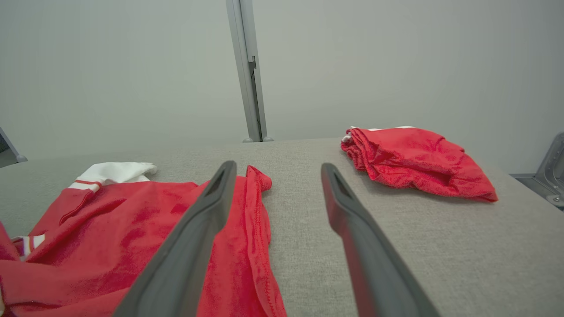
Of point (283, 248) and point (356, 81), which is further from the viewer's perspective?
point (356, 81)

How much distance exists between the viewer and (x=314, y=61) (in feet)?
1.99

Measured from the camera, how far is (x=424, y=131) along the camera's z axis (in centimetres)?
32.5

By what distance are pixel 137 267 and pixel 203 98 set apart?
0.59 meters

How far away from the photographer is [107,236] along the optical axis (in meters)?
0.19

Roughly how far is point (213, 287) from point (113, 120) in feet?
2.64

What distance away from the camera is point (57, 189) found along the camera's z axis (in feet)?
1.11

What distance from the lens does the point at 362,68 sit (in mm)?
606

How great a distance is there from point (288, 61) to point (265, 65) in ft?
0.22

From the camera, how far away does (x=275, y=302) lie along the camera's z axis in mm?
155

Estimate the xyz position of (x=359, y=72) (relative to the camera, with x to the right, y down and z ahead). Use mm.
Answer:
(227, -240, 611)

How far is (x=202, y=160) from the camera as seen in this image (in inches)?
15.07

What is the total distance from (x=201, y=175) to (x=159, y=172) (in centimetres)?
7.9

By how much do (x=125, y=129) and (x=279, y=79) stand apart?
0.57 metres

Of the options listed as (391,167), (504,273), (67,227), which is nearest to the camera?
(504,273)

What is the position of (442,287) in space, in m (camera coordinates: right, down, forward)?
(0.131, 0.106, 0.168)

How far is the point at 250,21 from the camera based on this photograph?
0.57 metres

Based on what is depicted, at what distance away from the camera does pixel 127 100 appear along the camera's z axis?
69.3 centimetres

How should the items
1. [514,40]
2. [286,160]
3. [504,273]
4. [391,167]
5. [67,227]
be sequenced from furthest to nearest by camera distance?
1. [514,40]
2. [286,160]
3. [391,167]
4. [67,227]
5. [504,273]

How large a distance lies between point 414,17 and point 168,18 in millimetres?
648

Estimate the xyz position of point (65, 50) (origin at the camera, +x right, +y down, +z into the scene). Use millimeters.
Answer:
(-655, -323, 626)

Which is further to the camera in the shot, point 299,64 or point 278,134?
point 278,134

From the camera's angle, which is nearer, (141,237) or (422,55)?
(141,237)
